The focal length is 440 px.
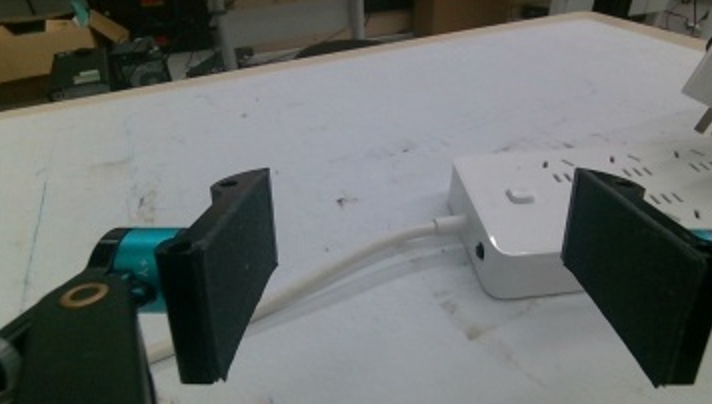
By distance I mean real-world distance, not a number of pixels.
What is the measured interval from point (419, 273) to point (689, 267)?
6.37 inches

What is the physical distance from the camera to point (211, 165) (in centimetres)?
31.9

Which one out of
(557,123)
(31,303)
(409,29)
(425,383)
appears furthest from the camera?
(409,29)

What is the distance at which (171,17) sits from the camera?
247.0 cm

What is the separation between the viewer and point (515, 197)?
219mm

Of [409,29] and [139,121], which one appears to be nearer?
[139,121]

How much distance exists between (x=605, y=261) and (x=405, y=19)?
2824 mm

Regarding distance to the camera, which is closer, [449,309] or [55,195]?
[449,309]

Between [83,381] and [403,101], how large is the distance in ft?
1.208

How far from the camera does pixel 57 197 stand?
29.6 centimetres

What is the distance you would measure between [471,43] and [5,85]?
223.4 cm

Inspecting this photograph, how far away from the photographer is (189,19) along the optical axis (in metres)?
2.490

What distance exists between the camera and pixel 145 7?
7.933ft

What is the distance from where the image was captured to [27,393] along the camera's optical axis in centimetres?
4.9

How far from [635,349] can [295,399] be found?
132mm

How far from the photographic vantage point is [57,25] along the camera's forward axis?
2.075 metres

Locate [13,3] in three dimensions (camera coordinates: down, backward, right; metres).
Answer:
(-1.065, -2.398, -1.826)

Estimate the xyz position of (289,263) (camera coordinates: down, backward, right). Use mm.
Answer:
(33, -236, -35)

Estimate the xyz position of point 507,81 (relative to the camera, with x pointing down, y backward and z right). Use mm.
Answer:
(-122, -424, 152)

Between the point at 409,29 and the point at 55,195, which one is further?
the point at 409,29

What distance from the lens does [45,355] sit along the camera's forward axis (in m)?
0.055

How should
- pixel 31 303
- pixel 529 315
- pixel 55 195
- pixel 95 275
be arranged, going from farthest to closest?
pixel 55 195 > pixel 31 303 > pixel 529 315 > pixel 95 275

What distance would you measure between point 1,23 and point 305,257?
8.912 ft
